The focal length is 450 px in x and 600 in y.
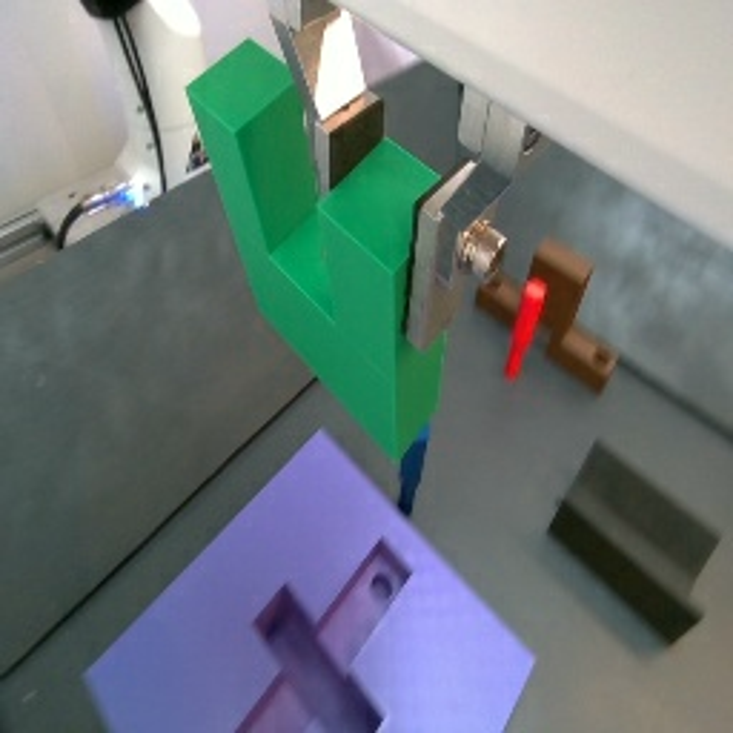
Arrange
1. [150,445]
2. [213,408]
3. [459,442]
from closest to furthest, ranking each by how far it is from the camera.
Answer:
[150,445] → [213,408] → [459,442]

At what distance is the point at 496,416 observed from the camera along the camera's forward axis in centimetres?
51.6

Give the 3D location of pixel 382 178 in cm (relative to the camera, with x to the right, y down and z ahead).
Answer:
(0.7, -4.3, 13.5)

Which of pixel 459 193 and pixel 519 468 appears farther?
pixel 519 468

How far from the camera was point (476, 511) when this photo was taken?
0.452 m

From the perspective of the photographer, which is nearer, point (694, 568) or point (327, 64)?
point (327, 64)

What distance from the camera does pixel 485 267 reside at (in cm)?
11.3

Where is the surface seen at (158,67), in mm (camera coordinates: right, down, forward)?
(-226, -257, 504)

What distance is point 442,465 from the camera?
18.86 inches

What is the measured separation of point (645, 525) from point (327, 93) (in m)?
0.455

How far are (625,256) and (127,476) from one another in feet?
1.993

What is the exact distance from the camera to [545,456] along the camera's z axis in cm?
49.0

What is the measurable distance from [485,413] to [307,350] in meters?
0.356

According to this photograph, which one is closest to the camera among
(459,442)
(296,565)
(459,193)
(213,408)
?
(459,193)

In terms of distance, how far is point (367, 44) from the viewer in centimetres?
99.3

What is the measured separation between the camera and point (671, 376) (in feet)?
1.766

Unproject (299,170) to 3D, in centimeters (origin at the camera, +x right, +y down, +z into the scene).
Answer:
(-2.3, -6.0, 17.9)

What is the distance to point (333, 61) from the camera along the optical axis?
0.125 m

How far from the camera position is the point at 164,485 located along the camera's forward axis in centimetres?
42.9

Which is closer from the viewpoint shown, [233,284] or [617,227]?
[233,284]

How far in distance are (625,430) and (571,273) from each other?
0.151 metres

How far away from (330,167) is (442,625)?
289mm

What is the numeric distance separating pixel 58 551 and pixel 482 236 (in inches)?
16.34
